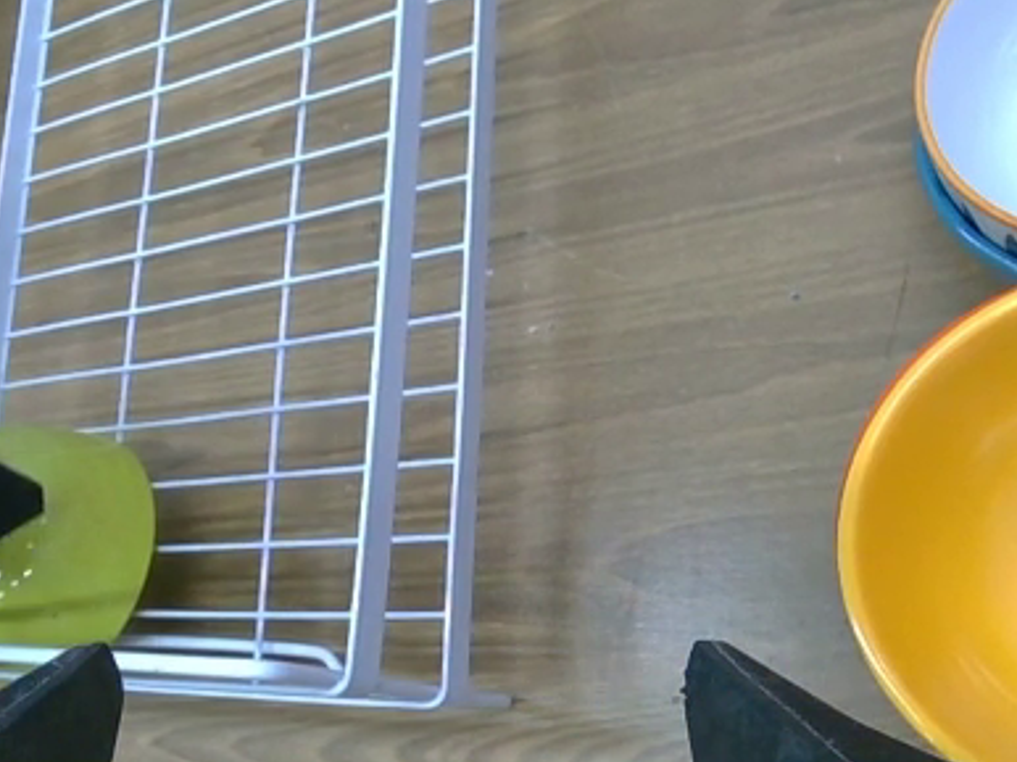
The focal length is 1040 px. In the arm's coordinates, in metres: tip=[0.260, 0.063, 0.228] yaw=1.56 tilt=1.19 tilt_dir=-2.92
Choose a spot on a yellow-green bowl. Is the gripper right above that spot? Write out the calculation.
Yellow-green bowl: pixel (59, 581)
Spot straight below the gripper: (759, 741)
Gap right in the image ≈ -0.230 m
Gap up in the image ≈ 0.064 m
Image right, in the arm's axes = (cos(yaw), sin(yaw)) = (cos(1.56), sin(1.56)) = (0.011, 1.000)
Image up, in the arm's axes = (-sin(yaw), cos(yaw)) = (-1.000, 0.011)
Move = gap right × image right + gap up × image up = -0.230 × (0.011, 1.000) + 0.064 × (-1.000, 0.011) = (-0.067, -0.229) m
New position = tip + move = (0.260, 0.063) + (-0.067, -0.229) = (0.193, -0.166) m
Length of the move = √((-0.067)² + (-0.229)²) = 0.239 m
Lined up (within 0.02 m)? 0.239 ≥ 0.02, so no
